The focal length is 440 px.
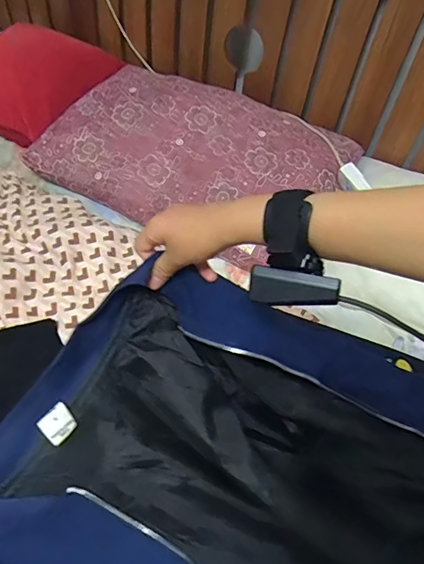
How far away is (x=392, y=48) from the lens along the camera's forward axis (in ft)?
2.778

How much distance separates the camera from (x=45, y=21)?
1.143m

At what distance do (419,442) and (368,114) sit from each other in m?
0.723

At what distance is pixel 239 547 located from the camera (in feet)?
1.295

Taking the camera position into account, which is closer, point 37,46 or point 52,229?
point 52,229

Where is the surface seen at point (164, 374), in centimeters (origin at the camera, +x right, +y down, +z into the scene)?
(-4.3, 8.3, 39.3)

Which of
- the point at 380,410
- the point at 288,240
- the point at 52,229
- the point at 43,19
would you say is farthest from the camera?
the point at 43,19

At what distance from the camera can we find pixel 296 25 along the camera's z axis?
86.9 centimetres

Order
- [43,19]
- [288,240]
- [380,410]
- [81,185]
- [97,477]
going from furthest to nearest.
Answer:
[43,19], [81,185], [380,410], [97,477], [288,240]

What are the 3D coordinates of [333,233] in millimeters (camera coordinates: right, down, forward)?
(85, -34, 307)

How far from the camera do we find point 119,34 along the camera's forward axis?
1055 millimetres

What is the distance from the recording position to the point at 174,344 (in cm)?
41.2

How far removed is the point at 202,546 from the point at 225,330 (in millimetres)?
192

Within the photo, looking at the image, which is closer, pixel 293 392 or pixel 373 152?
pixel 293 392

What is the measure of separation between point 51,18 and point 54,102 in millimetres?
312

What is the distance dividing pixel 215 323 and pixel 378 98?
0.763 metres

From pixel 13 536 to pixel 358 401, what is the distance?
0.368 m

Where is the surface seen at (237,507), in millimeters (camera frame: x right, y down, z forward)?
(23, 203, 395)

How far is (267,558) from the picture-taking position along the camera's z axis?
398 millimetres

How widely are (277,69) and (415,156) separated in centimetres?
37.0

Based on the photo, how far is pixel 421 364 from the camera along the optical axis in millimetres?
612

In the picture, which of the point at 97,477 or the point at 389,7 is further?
the point at 389,7

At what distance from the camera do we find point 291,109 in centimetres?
97.7
